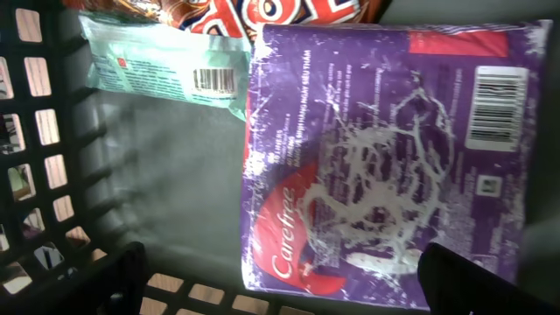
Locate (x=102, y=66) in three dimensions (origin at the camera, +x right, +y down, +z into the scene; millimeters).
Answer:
(-113, -58, 176)

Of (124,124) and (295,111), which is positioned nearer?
(295,111)

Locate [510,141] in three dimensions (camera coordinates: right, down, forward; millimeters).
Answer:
(92, -7, 114)

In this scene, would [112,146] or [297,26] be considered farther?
[112,146]

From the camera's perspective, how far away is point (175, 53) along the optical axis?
15.4cm

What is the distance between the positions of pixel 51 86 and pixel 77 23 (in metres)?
0.05

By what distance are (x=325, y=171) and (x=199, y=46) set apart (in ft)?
0.31

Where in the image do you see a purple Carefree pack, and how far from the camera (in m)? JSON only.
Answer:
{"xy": [385, 157], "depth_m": 0.125}

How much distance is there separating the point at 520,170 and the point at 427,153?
0.119ft

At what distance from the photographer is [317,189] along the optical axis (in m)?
0.13

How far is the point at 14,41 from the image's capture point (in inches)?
6.86

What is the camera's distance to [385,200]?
0.418ft

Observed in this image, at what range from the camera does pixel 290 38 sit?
124 millimetres

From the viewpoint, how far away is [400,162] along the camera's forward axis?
12.4cm

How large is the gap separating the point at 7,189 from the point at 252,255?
0.570 feet

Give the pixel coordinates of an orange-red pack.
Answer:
(262, 10)

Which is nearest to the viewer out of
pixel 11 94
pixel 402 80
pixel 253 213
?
pixel 402 80

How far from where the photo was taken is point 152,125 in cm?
21.2

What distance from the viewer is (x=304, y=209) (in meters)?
0.14

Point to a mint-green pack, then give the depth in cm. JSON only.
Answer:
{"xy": [157, 60], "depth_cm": 15.9}
